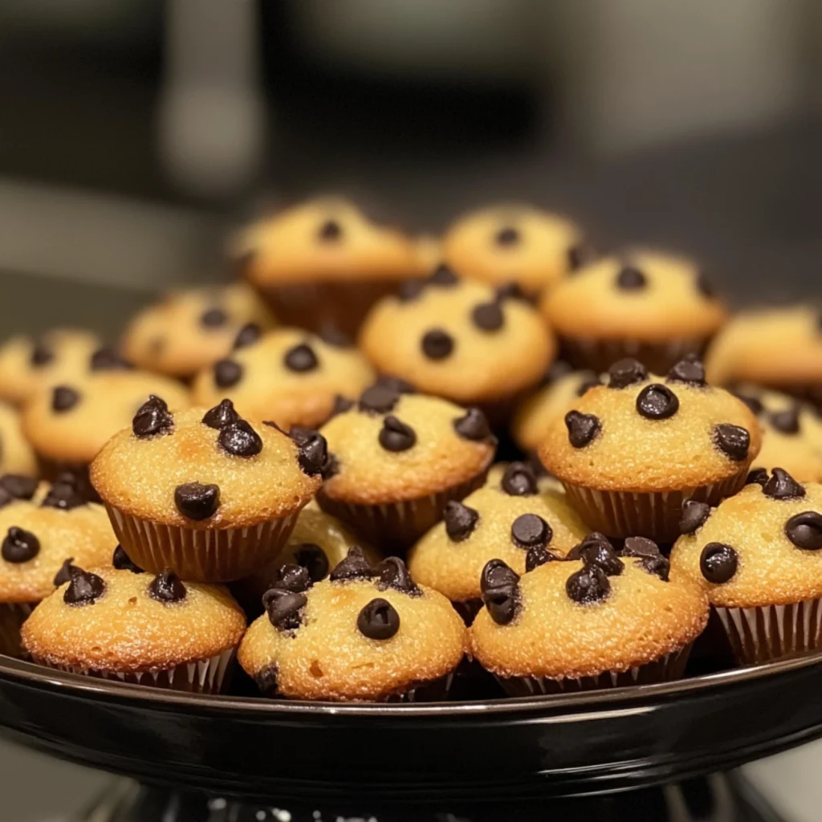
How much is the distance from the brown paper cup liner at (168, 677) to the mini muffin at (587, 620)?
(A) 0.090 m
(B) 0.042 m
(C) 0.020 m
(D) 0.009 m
A
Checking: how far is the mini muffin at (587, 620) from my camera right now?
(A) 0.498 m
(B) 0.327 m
B
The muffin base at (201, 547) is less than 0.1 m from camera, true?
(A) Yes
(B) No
B
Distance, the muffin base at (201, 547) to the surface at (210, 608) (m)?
0.013 m
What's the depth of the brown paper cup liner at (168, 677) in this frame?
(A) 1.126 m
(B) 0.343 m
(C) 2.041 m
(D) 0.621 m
B
